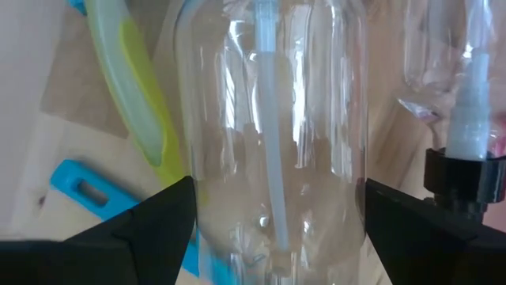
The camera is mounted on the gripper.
**Question:** The black cap near (466, 178) is on the left or the right of the end effector? Reply in plain English.
**Answer:** From what I can see, right.

**Question:** How far ahead, along the approach direction, is the black cap near (466, 178) from the gripper fingers? Roughly is fine. Reply in plain English.
**Answer:** Around 6 millimetres forward.

